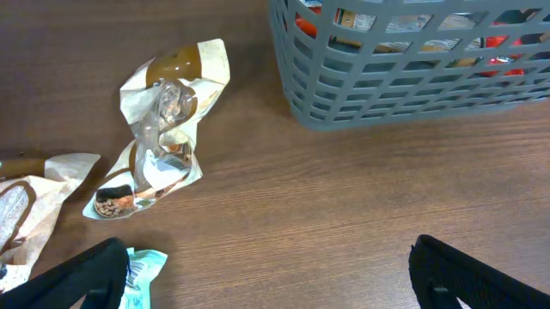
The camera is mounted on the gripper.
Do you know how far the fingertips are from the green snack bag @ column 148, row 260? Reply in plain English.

Straight-line range from the fingertips to the green snack bag: 212 millimeters.

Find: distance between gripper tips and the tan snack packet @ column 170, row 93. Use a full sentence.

The distance separating the tan snack packet @ column 170, row 93 from the fingertips is 251 millimeters.

